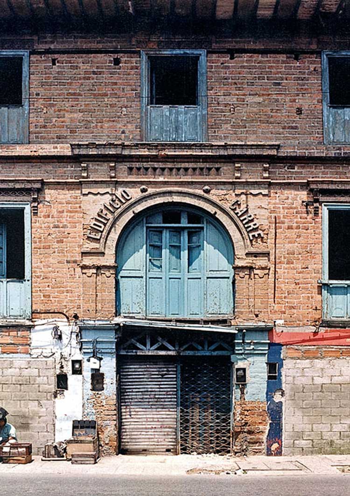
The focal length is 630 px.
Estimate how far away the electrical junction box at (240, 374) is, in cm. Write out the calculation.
Endpoints: (240, 367), (240, 384)
Actual span ≈ 34.8 cm
Span in pixels = 384 - 367 = 17 px
Depth = focal length · actual span / span in pixels = 630 · 34.8 / 17 = 1289.6 cm
